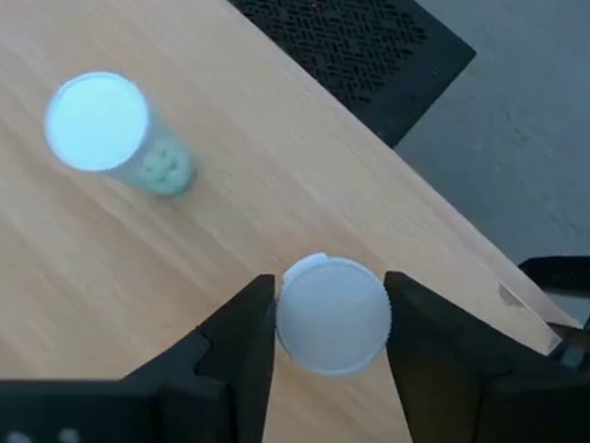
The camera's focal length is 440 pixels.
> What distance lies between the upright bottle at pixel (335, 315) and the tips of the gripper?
around 1.0 centimeters
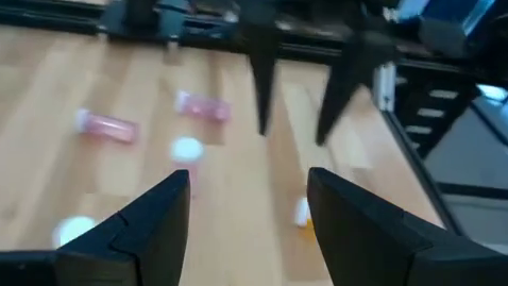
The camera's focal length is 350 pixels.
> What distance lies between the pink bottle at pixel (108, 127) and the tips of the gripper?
around 29.1 centimeters
